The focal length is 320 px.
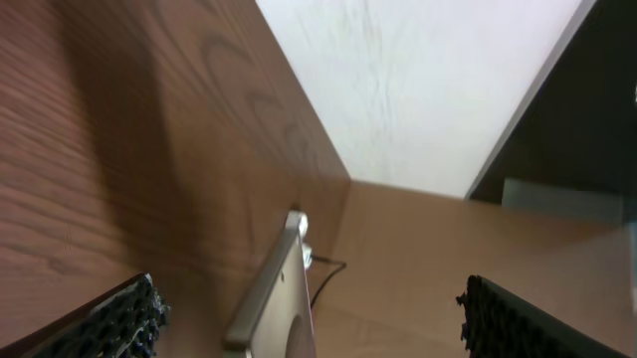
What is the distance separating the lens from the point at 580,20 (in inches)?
13.39

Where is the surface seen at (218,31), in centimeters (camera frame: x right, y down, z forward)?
(-11.6, -16.8, 36.4)

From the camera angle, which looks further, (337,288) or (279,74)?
(337,288)

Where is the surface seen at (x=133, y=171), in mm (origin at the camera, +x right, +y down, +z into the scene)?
(-170, -7, 292)

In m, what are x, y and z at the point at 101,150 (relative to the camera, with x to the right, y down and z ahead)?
(-0.177, -0.023, 0.259)

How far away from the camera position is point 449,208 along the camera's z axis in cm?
100.4

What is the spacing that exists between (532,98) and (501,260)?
552 millimetres

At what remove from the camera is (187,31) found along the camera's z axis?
0.321m

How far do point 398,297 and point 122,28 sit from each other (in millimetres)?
930

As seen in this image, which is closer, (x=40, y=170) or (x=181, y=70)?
(x=40, y=170)

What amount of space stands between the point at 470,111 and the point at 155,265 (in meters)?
0.516

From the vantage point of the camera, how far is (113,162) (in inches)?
10.71

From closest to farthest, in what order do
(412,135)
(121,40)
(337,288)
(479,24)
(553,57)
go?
(121,40), (479,24), (553,57), (412,135), (337,288)

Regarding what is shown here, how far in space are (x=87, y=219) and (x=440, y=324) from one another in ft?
2.981

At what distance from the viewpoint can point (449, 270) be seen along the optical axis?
0.941m

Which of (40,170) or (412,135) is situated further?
(412,135)

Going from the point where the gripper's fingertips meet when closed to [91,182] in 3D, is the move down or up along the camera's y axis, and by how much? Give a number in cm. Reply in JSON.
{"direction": "up", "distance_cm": 3.1}

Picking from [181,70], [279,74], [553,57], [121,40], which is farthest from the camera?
[279,74]

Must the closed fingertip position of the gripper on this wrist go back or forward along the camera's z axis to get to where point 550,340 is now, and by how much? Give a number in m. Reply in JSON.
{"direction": "back", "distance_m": 0.035}

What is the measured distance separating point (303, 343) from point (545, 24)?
1.314 feet

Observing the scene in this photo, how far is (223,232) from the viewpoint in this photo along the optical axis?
449 millimetres

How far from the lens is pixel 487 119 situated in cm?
55.1

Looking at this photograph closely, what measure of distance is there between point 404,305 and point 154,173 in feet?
2.754

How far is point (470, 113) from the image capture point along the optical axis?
0.548 metres

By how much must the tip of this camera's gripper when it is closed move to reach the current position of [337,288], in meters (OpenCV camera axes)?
(0.054, 0.311, 0.924)

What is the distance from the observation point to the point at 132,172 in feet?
0.953

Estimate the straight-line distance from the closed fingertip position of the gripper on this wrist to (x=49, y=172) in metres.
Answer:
0.234
